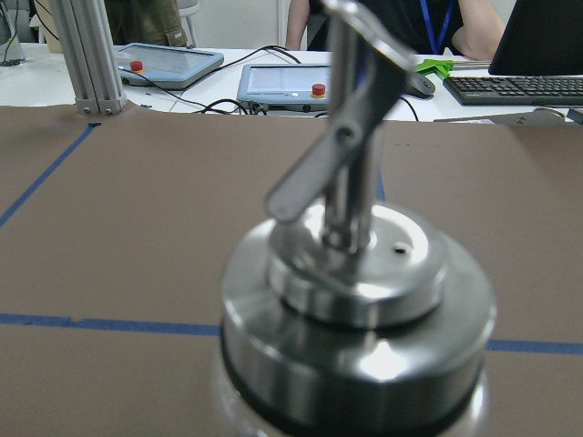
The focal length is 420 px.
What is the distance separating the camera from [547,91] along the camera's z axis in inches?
38.48

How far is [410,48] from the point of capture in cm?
136.0

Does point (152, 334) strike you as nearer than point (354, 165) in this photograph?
No

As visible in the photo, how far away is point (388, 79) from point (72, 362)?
0.974 feet

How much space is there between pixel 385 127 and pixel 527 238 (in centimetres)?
26.7

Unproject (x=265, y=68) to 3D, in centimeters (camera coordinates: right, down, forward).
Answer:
(-6.7, -36.6, 103.8)

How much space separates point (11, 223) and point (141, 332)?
0.707 ft

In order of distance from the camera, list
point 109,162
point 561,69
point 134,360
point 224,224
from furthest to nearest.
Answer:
point 561,69
point 109,162
point 224,224
point 134,360

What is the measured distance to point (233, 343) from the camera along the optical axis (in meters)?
0.183

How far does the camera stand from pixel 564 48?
695mm

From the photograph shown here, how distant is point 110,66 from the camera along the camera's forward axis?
0.591m

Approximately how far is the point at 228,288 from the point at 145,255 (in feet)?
0.771

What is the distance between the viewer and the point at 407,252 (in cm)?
17.3

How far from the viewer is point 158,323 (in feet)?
1.099

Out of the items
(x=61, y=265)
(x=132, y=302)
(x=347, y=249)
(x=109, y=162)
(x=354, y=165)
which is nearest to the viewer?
(x=354, y=165)

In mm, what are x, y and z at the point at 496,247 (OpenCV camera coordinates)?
(201, 30, 416)

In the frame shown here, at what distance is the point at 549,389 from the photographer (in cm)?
29.5

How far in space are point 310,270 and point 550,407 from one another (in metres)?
0.232

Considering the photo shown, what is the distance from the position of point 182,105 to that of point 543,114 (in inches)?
28.16

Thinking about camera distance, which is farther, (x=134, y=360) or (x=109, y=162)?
(x=109, y=162)

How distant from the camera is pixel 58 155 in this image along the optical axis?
54.2 cm

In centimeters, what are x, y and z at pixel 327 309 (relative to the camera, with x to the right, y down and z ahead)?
(1.3, 3.6, 16.3)

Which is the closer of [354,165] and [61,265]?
[354,165]
